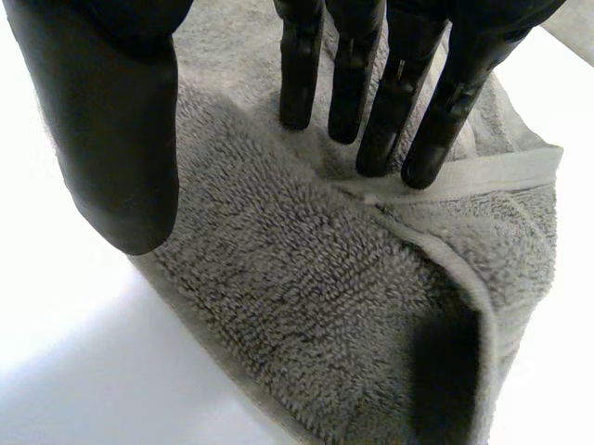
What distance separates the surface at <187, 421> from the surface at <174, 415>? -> About 0.9 centimetres.
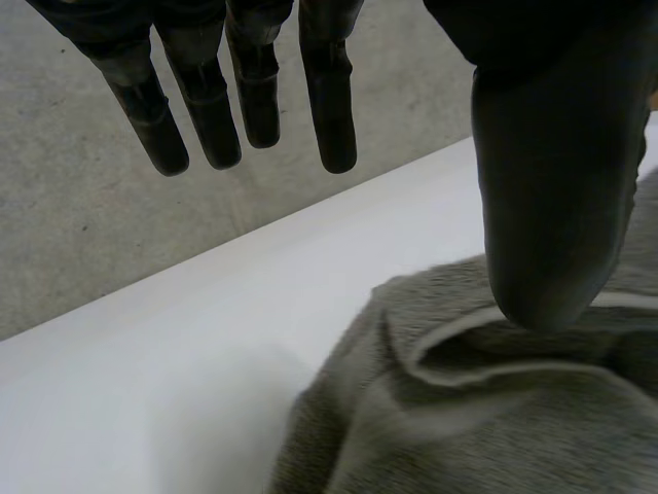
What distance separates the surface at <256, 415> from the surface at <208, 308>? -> About 19.5 centimetres.
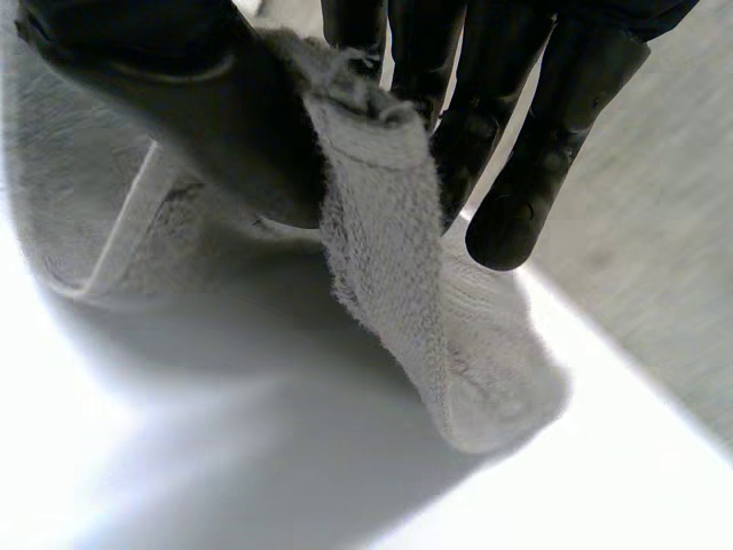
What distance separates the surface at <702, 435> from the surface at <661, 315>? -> About 14.9 centimetres.
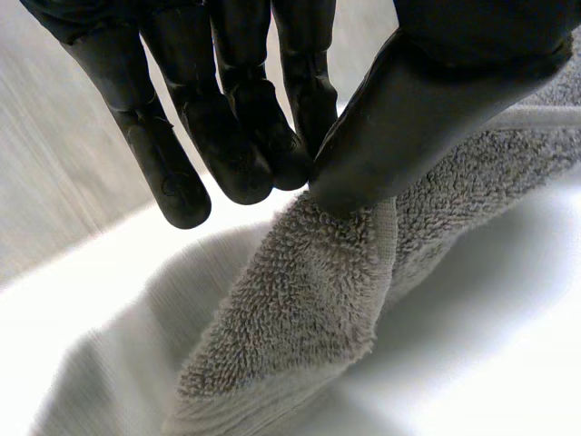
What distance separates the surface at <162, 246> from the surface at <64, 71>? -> About 34.5 centimetres.
